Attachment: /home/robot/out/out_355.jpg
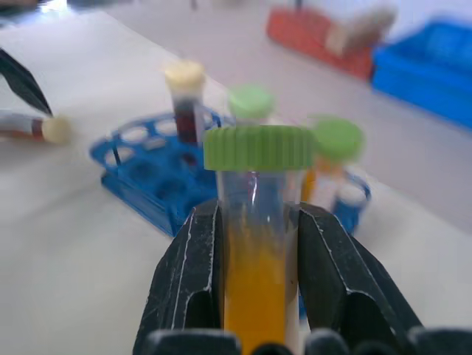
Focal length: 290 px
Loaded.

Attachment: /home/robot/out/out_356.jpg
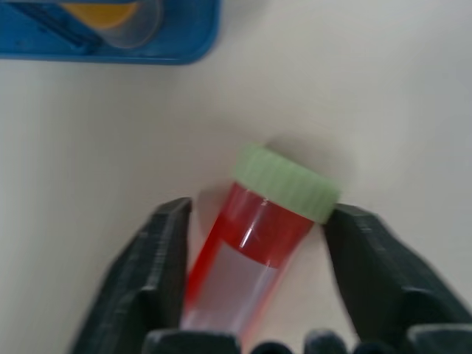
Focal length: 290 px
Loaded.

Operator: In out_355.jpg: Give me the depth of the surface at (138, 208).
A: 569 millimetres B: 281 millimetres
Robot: B
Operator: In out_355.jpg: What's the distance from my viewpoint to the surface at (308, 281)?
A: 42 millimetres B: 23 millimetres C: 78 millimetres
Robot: C
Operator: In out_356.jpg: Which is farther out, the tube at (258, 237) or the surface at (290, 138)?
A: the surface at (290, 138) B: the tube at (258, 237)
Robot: A
